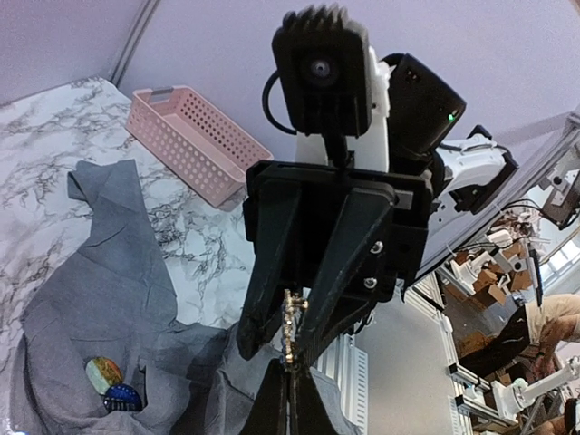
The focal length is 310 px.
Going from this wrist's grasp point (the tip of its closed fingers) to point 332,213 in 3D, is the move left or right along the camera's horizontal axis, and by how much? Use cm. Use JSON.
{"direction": "right", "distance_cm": 2.1}

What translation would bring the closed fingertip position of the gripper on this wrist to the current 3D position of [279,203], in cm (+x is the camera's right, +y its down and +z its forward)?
(-0.4, -5.7, 4.8)

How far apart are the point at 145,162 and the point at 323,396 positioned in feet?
1.702

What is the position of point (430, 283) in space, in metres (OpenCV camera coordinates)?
(0.547, 0.271, 1.085)

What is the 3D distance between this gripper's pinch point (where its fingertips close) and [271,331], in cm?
3.5

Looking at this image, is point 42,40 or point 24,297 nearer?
point 24,297

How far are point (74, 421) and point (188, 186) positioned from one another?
46.7 cm

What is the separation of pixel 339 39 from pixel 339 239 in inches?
2.88

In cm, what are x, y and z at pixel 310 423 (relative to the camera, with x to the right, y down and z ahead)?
(0.5, 4.8, 5.9)

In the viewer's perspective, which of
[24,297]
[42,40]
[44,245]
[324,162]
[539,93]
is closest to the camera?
[324,162]

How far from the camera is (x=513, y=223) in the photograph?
3318 millimetres

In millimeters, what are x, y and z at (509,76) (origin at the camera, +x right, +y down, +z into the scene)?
(527, -323, 555)

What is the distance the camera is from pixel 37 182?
35.7cm

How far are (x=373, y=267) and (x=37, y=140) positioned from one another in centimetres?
55.4

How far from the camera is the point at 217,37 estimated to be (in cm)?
63.5

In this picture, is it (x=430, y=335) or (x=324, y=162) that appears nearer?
(x=324, y=162)

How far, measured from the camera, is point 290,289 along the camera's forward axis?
156 millimetres

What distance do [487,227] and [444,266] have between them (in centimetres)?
59.7

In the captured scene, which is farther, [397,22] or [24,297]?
[397,22]

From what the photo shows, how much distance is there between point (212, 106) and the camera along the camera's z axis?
0.705m

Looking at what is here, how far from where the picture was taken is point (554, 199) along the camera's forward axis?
2.020 ft

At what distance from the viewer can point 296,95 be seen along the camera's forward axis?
0.117 m

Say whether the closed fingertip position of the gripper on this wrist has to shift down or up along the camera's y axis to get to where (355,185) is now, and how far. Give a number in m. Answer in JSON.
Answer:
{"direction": "up", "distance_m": 0.065}

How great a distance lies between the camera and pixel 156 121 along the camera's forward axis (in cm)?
53.9

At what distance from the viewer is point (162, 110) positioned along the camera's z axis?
2.190 feet

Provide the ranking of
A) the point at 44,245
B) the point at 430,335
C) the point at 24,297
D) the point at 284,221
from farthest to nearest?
the point at 430,335 > the point at 44,245 > the point at 24,297 > the point at 284,221

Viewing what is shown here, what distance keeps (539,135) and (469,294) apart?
0.927 metres
